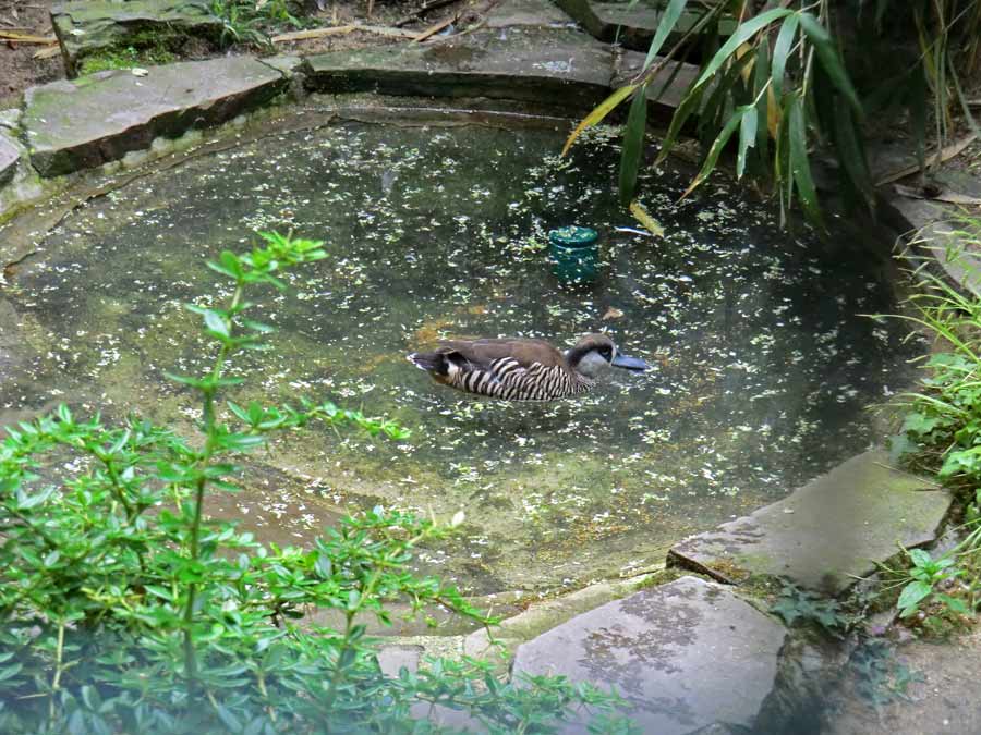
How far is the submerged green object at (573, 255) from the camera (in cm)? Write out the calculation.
Opposite edges: (573, 225), (573, 284)
Real span ≈ 26.6 cm
Span in pixels = 284 - 225 = 59 px
Focal length ≈ 1240 px
Depth = focal length · real span / span in pixels = 1240 · 26.6 / 59 = 559.1 cm
